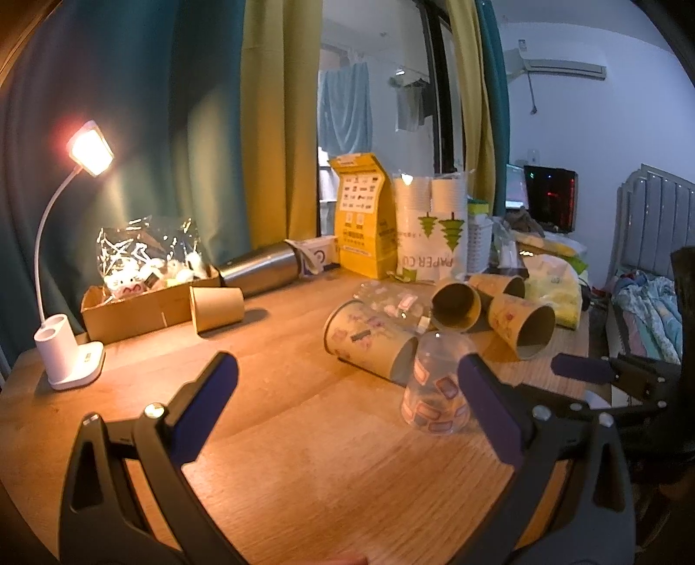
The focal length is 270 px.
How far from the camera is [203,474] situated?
0.483ft

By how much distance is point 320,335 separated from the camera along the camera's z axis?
0.363m

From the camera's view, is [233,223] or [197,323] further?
[233,223]

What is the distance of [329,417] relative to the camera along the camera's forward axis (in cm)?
22.2

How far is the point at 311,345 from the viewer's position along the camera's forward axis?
340 mm

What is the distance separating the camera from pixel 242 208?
46.5 cm

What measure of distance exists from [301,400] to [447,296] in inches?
9.73

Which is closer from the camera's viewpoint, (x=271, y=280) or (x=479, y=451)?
(x=479, y=451)

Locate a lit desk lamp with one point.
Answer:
(70, 348)

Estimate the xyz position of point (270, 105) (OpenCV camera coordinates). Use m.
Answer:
(-0.142, -0.337, 0.412)

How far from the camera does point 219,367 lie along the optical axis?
9.2 centimetres

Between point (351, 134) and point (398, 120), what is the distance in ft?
2.347

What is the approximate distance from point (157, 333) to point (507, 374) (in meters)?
0.500

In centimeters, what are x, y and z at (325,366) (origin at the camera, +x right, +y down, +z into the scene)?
(-2.3, 9.6, 29.7)

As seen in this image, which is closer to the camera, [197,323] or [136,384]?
[136,384]

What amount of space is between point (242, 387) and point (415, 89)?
2369mm

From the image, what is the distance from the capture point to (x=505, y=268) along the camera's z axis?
0.536 meters

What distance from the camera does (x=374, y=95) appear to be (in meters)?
1.452
